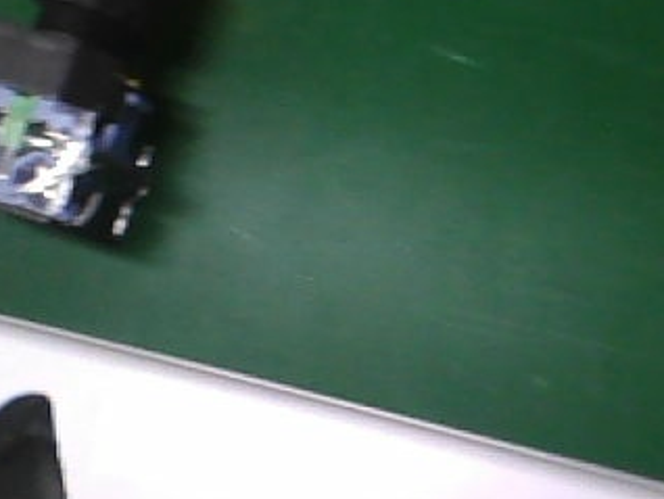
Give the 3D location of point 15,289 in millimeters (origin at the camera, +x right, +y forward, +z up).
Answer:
(-71, 240, -9)

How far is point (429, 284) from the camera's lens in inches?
8.60

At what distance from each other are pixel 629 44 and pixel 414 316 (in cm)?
7.6

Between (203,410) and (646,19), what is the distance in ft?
0.528

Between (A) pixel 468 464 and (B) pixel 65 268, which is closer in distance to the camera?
(B) pixel 65 268

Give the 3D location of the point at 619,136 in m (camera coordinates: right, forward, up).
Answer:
(0.062, 0.217, 0.024)

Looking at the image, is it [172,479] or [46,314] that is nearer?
[46,314]

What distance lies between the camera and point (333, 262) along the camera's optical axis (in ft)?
0.736

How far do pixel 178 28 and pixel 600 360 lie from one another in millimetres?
124

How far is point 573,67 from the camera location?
222mm

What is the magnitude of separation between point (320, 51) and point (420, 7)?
0.99 inches

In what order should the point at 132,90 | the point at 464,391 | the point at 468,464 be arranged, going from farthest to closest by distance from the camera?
the point at 468,464, the point at 132,90, the point at 464,391

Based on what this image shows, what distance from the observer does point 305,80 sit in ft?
0.771

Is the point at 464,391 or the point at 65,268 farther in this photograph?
the point at 65,268

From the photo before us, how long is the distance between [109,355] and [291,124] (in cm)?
10.9

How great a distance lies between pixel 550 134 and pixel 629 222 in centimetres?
2.6

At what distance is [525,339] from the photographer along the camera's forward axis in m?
0.212

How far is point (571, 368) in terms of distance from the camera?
0.209 metres

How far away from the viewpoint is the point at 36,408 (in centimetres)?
11.0

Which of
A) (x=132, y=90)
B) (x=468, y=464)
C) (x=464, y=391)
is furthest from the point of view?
(x=468, y=464)

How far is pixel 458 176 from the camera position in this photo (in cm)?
22.2

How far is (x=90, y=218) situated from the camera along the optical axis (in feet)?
0.771

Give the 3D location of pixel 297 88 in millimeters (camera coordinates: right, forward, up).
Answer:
(-8, 235, 37)
